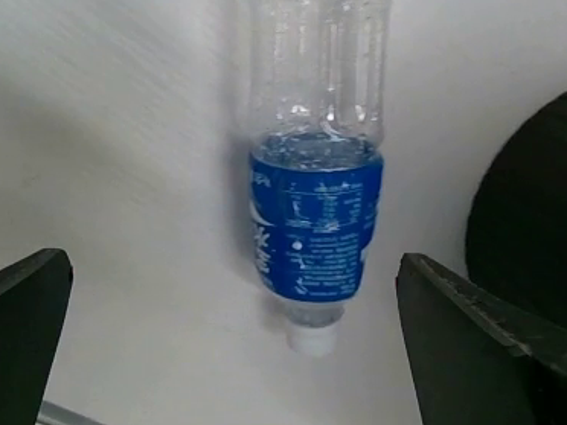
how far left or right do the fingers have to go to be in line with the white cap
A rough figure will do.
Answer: 4 cm right
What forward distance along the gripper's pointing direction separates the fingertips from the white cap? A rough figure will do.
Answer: 6 cm
